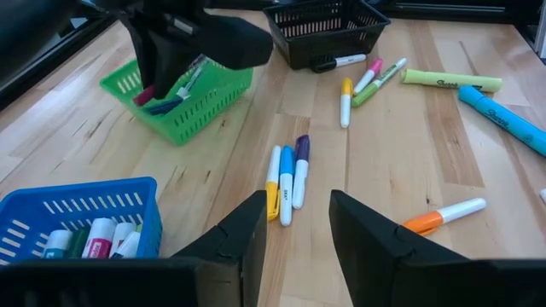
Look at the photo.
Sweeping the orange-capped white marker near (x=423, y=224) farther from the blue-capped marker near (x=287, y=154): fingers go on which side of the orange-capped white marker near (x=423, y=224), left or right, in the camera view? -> left
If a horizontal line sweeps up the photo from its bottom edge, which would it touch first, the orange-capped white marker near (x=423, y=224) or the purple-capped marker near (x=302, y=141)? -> the orange-capped white marker
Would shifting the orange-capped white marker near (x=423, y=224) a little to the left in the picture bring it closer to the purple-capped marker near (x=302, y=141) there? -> yes
